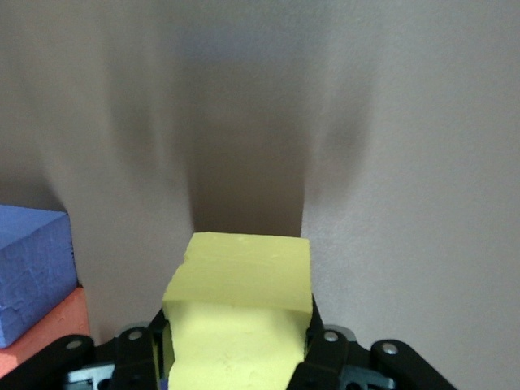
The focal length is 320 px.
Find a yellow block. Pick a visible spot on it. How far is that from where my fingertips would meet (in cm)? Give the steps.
Where the fingertips would meet: pixel (242, 317), depth: about 16.4 cm
Yellow block: pixel (237, 301), depth: about 12.2 cm
Ahead = object depth - fingertip depth = 12.2 - 16.4 = -4.2 cm
Right of the fingertips: about 0.1 cm
Down from the fingertips: about -2.2 cm
Straight-line distance = sqrt(ahead^2 + right^2 + down^2) = sqrt((-4.2)^2 + 0.1^2 + (-2.2)^2) = 4.7 cm
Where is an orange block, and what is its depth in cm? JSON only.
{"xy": [67, 318], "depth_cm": 21.5}
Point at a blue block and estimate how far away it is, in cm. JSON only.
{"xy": [38, 278], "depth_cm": 19.1}
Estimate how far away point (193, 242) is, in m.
0.160
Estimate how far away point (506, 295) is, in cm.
19.7
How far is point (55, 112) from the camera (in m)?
0.187
